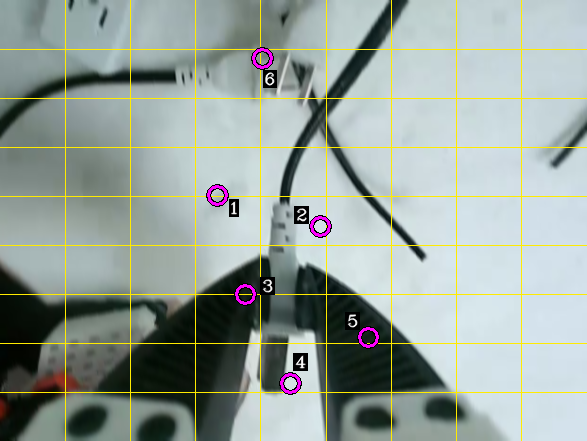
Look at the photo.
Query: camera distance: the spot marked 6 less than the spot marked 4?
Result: yes
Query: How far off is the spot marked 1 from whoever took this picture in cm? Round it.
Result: about 21 cm
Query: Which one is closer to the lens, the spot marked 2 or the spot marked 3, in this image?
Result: the spot marked 3
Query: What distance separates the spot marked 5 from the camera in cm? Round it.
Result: about 10 cm
